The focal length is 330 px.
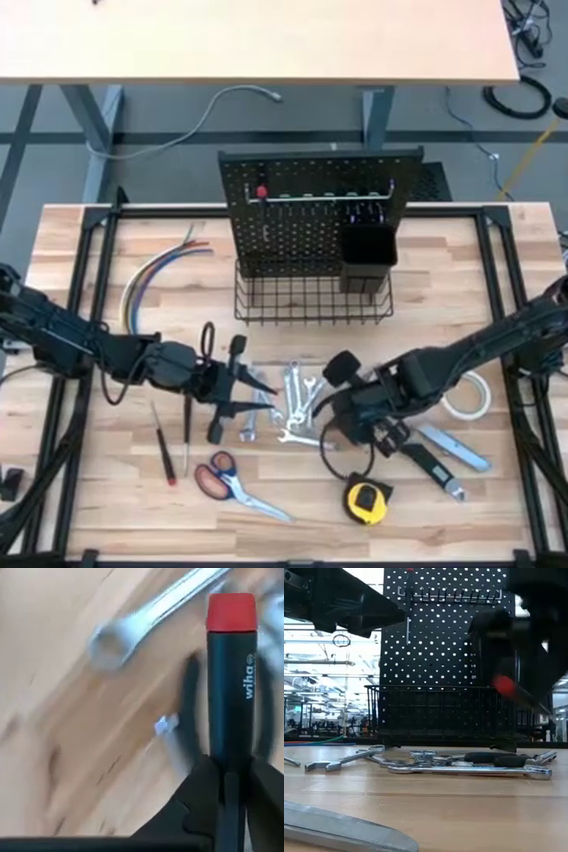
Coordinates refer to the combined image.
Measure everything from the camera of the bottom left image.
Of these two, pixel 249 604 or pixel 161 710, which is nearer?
pixel 249 604

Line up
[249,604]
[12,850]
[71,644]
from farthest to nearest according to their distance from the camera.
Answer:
[71,644]
[249,604]
[12,850]

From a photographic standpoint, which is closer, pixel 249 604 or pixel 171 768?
pixel 249 604

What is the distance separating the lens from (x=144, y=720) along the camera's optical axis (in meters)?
0.17

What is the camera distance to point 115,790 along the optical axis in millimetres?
167

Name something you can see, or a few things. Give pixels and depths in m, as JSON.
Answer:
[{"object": "black screwdriver", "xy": [229, 680], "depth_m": 0.082}]

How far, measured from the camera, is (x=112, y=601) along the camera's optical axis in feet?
0.53

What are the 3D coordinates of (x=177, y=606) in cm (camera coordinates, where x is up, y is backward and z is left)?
(5.1, -16.1, -1.8)

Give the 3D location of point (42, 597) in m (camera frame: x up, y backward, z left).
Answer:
(0.051, -0.158, 0.044)

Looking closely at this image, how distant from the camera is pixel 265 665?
0.17 meters

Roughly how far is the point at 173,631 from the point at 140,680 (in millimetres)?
30

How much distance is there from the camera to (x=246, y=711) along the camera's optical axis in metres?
0.08

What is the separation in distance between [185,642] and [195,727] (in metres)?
0.04

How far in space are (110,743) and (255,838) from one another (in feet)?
0.32

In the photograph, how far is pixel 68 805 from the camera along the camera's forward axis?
165 millimetres

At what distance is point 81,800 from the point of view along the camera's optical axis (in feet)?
0.54

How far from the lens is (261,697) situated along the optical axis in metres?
0.17

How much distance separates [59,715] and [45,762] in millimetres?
23
